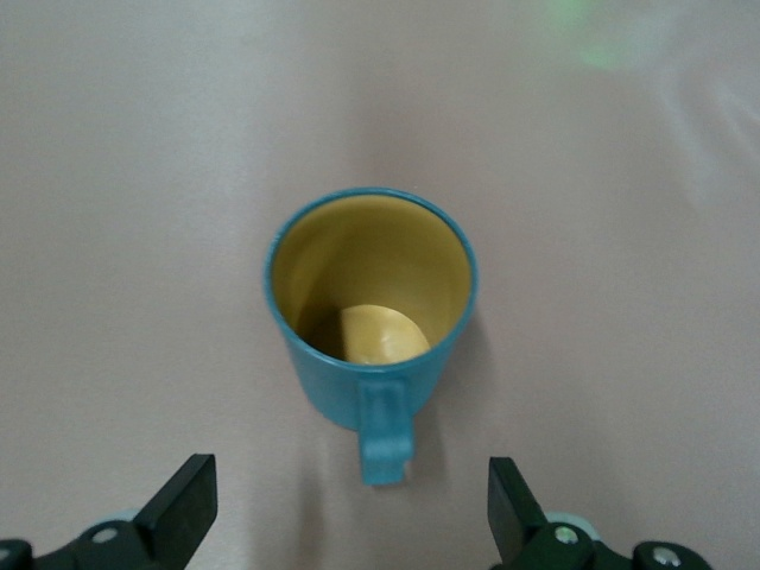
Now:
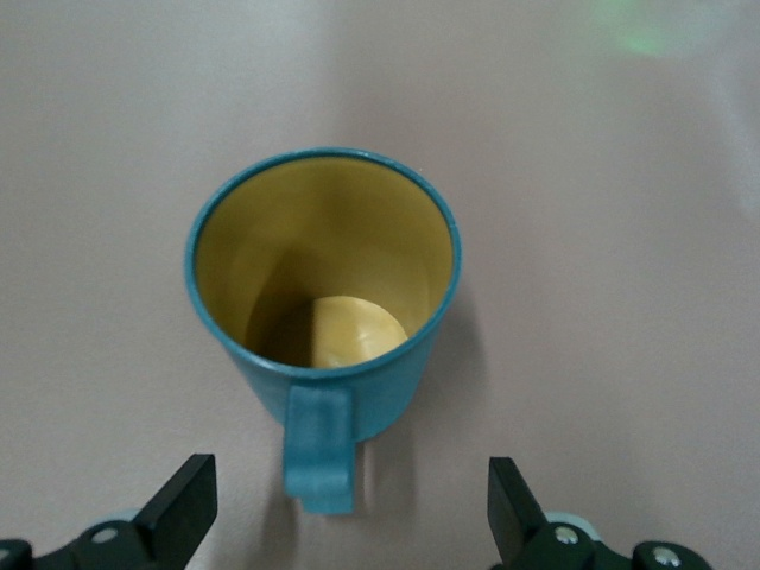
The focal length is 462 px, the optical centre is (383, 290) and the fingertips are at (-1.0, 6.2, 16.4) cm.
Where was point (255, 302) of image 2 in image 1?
[301, 311]
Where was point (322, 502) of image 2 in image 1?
[379, 472]
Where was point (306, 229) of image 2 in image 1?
[343, 252]
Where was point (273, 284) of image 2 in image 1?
[314, 296]
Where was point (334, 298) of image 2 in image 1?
[359, 307]
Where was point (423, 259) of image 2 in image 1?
[443, 274]
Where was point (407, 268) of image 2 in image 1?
[426, 281]
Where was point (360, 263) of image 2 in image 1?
[384, 277]
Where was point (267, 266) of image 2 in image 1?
[311, 282]
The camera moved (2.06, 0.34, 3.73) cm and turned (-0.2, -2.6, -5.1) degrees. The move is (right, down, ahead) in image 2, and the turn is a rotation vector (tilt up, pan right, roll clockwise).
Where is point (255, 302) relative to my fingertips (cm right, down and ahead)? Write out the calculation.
In image 1: (301, 311)
Lens distortion: small
Corrected for the turn = (301, 311) rotated by (0.2, 2.6, 5.1) degrees = (321, 303)
Parallax in x = 321 - 255 = 66 px
Pixels from centre = 321 - 383 = -62 px
Depth = (focal length × move right - pixels from centre × move ahead) / parallax = (462 × 2.06 - (-62) × 3.73) / 66 = (951.72 - (-231.26)) / 66 = 1182.98 / 66 = 17.9 cm
Right of the camera = (x - centre x) × depth / focal length = (255 - 383) × 17.9 / 462 = -5.0 cm
Down from the camera = (y - centre y) × depth / focal length = (302 - 290) × 17.9 / 462 = 0.5 cm
From the fingertips = (right, down, depth) - fingertips = (-5.0, 0.5, 17.9) - (-1.0, 6.2, 16.4) = (-4.0, -5.7, 1.5) cm
Would closing now pinch that exact spot? no
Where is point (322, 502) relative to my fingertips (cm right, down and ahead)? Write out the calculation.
In image 1: (379, 472)
Lens distortion: small
Corrected for the turn = (379, 472) rotated by (0.2, 2.6, 5.1) degrees = (384, 470)
Parallax in x = 384 - 322 = 62 px
Pixels from centre = 384 - 383 = 1 px
Depth = (focal length × move right - pixels from centre × move ahead) / parallax = (462 × 2.06 - 1 × 3.73) / 62 = (951.72 - 3.73) / 62 = 947.99 / 62 = 15.3 cm
Right of the camera = (x - centre x) × depth / focal length = (322 - 383) × 15.3 / 462 = -2.0 cm
Down from the camera = (y - centre y) × depth / focal length = (502 - 290) × 15.3 / 462 = 7.0 cm
From the fingertips = (right, down, depth) - fingertips = (-2.0, 7.0, 15.3) - (-1.0, 6.2, 16.4) = (-1.0, 0.8, -1.1) cm
Would closing now pinch that exact spot? yes
